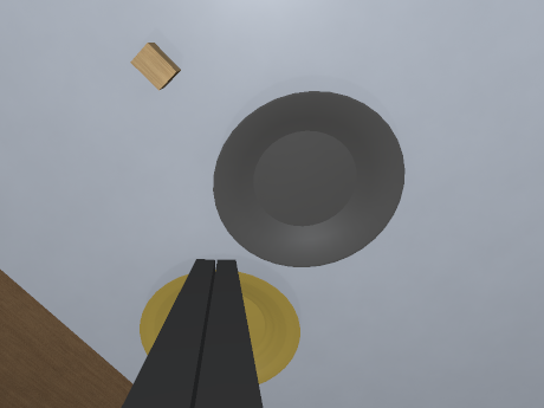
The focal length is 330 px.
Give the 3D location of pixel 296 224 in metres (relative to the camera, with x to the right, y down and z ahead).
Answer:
(0.026, 0.020, 0.383)

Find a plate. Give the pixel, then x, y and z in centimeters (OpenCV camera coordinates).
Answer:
(309, 179), at (3.8, -2.9, 35.9)

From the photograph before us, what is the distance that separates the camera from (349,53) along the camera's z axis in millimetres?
309

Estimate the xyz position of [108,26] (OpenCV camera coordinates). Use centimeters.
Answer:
(-15.1, -16.4, 27.8)

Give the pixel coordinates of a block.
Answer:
(155,65)

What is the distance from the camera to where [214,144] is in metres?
0.337

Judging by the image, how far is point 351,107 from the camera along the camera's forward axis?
31.1 cm

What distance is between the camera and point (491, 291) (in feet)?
1.486

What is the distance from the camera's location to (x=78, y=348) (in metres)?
1.559

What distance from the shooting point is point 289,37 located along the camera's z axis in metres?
0.297

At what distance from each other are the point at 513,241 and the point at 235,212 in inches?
12.94

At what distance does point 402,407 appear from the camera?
1.777 ft

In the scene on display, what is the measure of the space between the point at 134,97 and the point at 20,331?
1.719 metres

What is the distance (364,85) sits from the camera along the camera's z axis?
0.324 m
